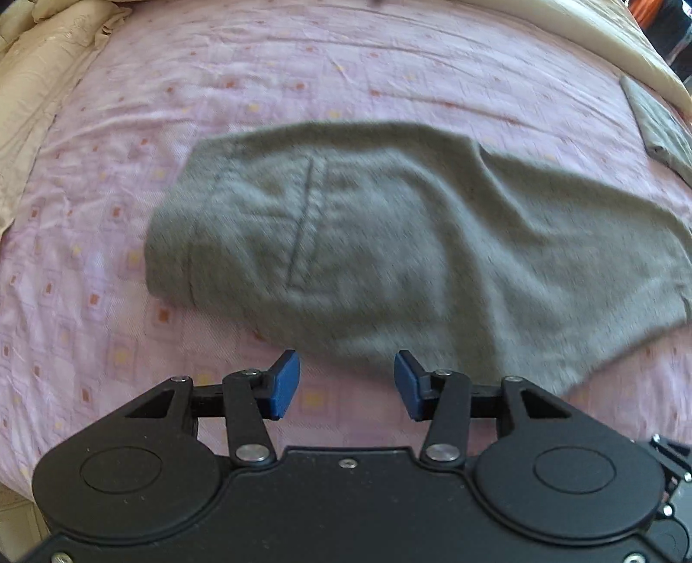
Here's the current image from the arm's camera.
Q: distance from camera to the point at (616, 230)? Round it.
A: 0.29m
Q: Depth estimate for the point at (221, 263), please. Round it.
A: 0.21m
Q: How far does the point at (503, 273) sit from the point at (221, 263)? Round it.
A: 0.23m
